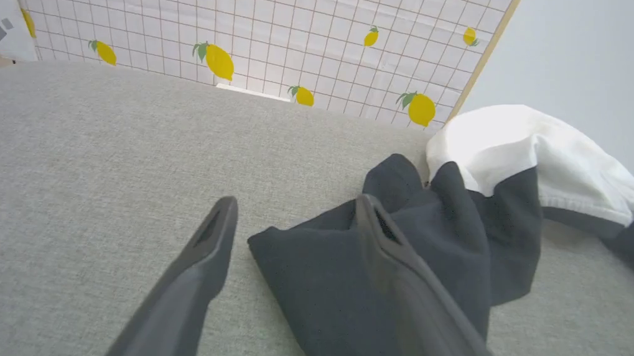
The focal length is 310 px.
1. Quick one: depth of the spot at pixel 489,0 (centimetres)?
Around 76.2 centimetres.
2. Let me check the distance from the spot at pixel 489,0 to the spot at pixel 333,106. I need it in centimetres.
Around 45.1 centimetres.
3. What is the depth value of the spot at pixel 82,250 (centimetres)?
Around 15.7 centimetres.
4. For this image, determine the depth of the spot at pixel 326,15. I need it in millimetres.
Around 788 millimetres.
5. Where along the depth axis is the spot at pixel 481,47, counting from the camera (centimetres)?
Around 82.4 centimetres.
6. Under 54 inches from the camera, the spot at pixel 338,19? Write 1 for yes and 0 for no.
1
